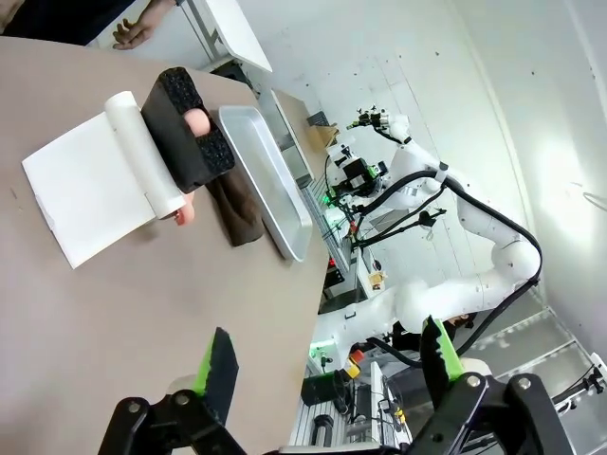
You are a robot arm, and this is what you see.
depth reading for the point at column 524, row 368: 2.97 metres
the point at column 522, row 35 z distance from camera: 2.15 metres
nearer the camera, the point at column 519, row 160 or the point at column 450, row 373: The point at column 450, row 373
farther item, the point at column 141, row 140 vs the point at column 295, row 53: The point at column 295, row 53
